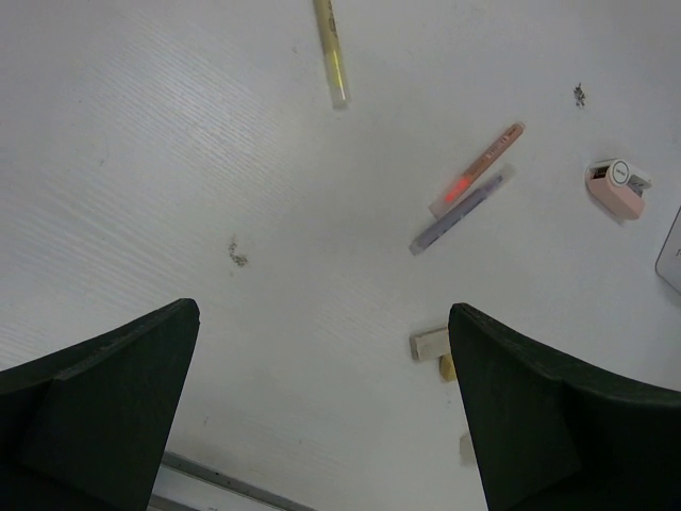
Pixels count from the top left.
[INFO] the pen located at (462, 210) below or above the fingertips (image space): above
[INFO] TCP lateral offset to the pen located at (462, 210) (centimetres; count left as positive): -11
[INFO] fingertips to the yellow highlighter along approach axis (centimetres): 23
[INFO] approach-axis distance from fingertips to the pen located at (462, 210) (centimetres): 17
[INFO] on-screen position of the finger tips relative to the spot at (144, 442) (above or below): above
